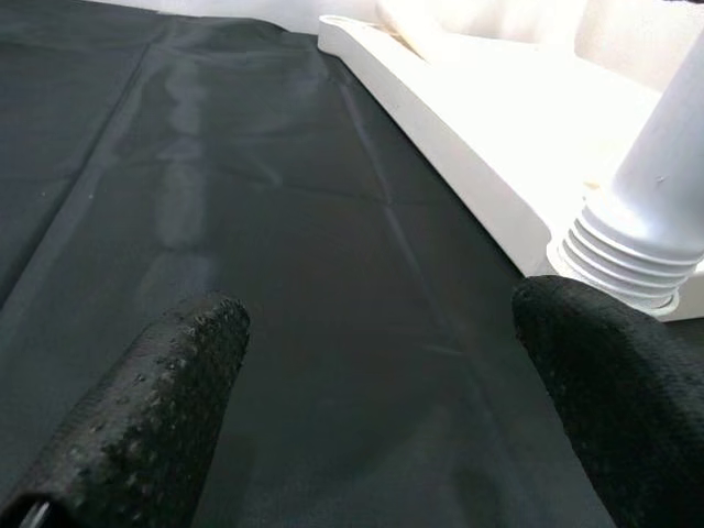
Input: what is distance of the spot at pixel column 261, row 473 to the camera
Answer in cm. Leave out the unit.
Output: 12.8
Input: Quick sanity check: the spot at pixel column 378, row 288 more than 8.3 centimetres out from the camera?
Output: Yes
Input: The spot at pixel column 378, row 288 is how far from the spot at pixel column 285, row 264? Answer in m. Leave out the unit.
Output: 0.043
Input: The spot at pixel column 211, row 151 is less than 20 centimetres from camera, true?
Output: No
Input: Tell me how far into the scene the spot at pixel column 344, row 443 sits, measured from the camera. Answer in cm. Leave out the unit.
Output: 13.9
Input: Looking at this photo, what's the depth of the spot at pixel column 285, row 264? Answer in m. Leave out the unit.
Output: 0.201
